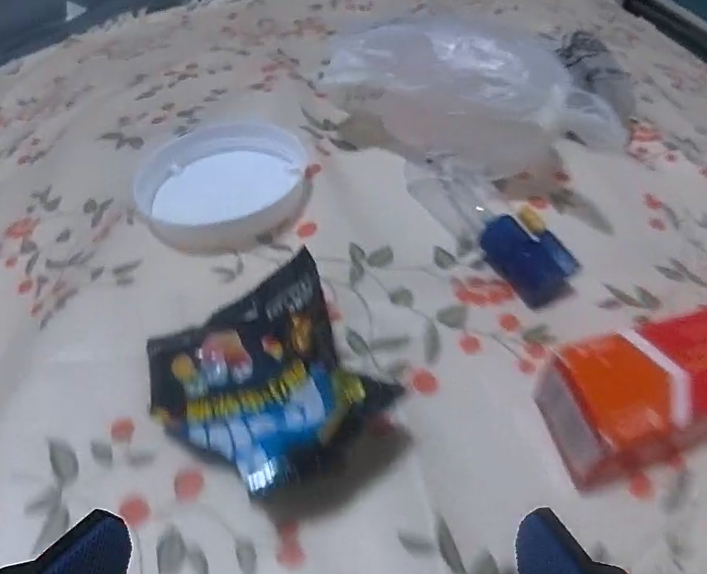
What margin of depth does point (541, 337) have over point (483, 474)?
roughly 40mm
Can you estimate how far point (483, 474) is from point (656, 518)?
roughly 68mm
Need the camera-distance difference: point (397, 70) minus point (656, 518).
roughly 109mm
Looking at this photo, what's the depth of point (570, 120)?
roughly 230mm
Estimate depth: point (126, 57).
roughly 478mm
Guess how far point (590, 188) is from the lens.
roughly 271mm
